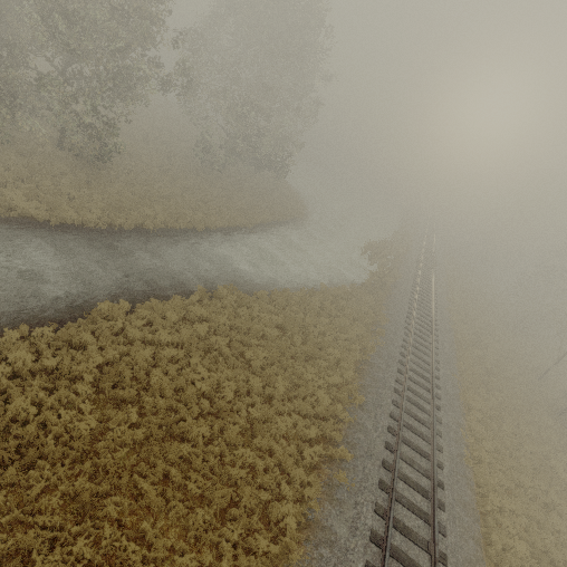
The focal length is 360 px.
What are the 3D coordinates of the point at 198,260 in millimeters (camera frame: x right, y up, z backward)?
(-5055, 1325, -20688)

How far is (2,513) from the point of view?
7264 millimetres

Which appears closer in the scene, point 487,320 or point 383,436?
point 383,436

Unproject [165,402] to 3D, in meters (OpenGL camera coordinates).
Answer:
(-3.88, -3.91, -11.34)

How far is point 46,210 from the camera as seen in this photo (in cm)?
1748

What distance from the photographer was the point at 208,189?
97.6 feet

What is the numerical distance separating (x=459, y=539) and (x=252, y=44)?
34361 mm

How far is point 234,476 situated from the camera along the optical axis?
1026cm

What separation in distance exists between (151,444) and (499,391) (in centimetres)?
2316

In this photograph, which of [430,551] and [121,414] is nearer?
[121,414]

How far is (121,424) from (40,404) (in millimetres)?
2299

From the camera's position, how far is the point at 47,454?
8.59m

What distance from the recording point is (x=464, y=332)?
3077 cm

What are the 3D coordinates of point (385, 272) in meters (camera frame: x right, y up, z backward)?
(8.31, 0.83, -30.18)

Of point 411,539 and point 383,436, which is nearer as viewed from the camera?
point 411,539

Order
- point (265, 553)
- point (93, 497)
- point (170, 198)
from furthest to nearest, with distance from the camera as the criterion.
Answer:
point (170, 198) > point (265, 553) > point (93, 497)

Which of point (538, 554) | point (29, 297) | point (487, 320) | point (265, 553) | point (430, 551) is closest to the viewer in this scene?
point (265, 553)

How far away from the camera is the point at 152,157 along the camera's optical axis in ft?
101

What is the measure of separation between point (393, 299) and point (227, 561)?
23.1 metres
